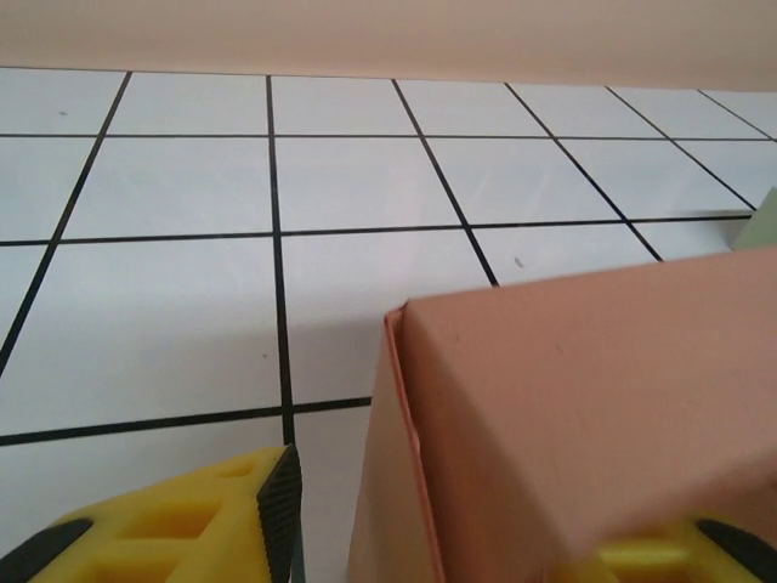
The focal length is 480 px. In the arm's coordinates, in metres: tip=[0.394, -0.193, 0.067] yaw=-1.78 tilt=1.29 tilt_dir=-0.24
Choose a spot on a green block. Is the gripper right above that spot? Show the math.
Green block: pixel (759, 233)
Spot straight below the gripper: (369, 559)
Error right in the picture: about 0.201 m
Error up in the picture: about 0.163 m
Picture right, in the arm's axes = (cos(yaw), sin(yaw)) = (cos(-1.78), sin(-1.78)) = (-0.208, -0.978)
Picture up, in the arm's axes = (-sin(yaw), cos(yaw)) = (0.978, -0.208)
Move = error right * picture right + error up * picture up = 0.201 * (-0.208, -0.978) + 0.163 * (0.978, -0.208) = (0.118, -0.230) m
New position = tip + move = (0.394, -0.193) + (0.118, -0.230) = (0.512, -0.423) m
Length of the move = sqrt(0.118^2 + (-0.230)^2) = 0.259 m
Lined up (within 0.02 m)? 0.259 >= 0.02, so no
